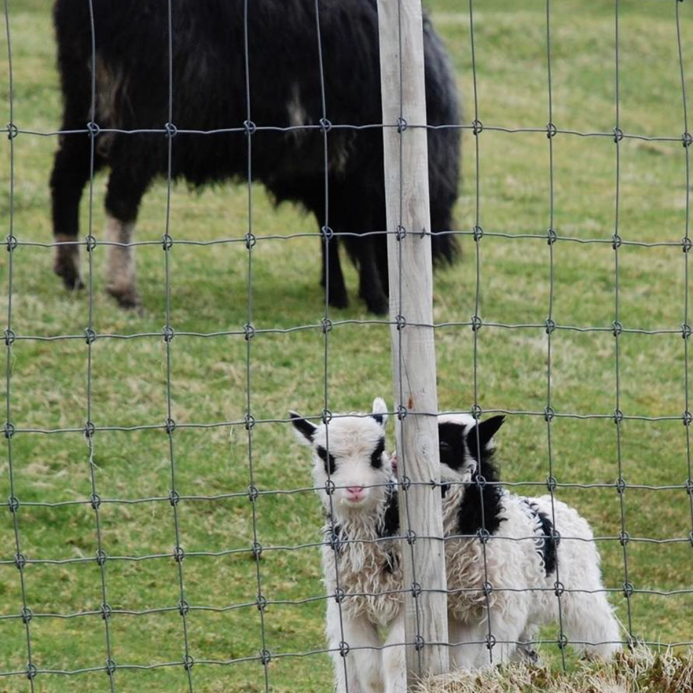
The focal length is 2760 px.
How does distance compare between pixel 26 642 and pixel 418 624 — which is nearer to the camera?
pixel 418 624

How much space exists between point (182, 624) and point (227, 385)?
206 inches

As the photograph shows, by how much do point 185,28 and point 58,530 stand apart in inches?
211

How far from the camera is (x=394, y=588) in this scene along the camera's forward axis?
959 centimetres

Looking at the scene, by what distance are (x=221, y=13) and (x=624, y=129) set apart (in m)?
20.0

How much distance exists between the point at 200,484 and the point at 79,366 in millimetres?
2843

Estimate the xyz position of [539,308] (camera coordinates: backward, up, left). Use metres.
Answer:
(-21.25, 0.29, -1.49)

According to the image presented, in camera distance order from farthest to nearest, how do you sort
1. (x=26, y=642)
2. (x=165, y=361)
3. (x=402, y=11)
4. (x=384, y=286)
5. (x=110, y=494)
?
1. (x=384, y=286)
2. (x=165, y=361)
3. (x=110, y=494)
4. (x=26, y=642)
5. (x=402, y=11)

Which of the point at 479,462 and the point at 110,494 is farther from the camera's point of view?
the point at 110,494

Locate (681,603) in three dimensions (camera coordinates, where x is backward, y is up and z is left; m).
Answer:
(-12.88, -1.20, -1.57)

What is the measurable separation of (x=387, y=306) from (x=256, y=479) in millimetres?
6127

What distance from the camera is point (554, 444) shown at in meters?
16.4

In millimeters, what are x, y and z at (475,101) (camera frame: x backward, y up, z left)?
(-9383, 833, -440)

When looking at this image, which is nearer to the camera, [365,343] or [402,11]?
[402,11]

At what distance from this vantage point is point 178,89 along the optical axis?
18391 millimetres

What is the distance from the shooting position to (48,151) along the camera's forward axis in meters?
29.6

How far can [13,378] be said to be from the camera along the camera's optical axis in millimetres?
17141

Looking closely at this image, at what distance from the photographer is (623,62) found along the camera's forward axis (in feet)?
142

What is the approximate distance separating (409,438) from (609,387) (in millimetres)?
9494

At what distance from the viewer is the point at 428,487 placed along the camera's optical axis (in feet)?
29.5

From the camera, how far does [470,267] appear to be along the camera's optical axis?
2405 centimetres

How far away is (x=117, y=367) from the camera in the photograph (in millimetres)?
17375

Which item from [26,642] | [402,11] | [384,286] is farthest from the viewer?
[384,286]
